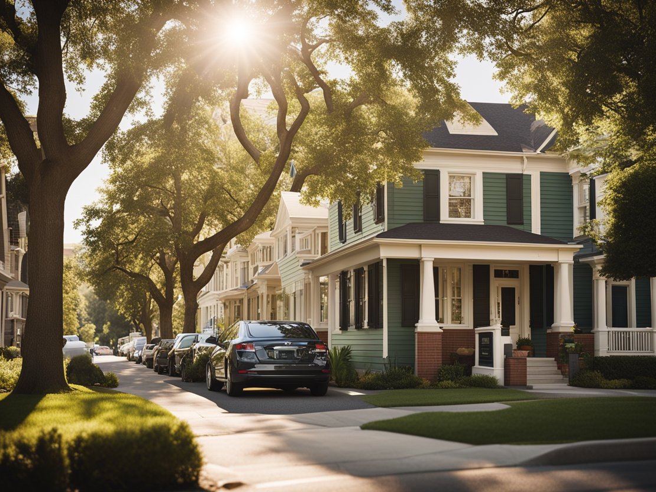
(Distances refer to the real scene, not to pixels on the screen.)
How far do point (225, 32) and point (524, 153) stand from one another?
397 inches

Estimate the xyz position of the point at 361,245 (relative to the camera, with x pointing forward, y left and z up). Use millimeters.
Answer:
(24102, -963, 25)

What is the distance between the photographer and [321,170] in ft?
90.4

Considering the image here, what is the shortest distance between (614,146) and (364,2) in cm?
749

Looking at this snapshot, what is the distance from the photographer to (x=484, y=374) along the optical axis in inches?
912

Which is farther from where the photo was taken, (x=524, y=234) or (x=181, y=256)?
(x=181, y=256)

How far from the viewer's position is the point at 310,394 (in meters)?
19.8

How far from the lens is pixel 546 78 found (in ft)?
66.6

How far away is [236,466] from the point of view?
8.78m

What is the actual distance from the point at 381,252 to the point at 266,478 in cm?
1558

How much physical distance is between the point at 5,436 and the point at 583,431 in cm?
680

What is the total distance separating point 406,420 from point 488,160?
16016 millimetres

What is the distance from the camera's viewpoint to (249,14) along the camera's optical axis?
22640 mm

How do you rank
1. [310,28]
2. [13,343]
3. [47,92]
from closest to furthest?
[47,92]
[310,28]
[13,343]

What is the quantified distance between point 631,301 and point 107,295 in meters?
35.7

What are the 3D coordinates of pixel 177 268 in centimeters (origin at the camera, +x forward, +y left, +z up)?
(5651, 1009, -153)

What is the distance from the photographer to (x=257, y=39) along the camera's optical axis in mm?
23844

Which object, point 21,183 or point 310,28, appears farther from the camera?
point 21,183

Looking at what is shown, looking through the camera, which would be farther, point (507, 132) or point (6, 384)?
point (507, 132)

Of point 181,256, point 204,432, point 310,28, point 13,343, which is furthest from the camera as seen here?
point 13,343

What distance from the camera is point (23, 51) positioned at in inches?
791

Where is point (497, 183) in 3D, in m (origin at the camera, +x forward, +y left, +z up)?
(26.58, -5.32, 1.96)

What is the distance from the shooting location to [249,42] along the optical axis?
24030 mm
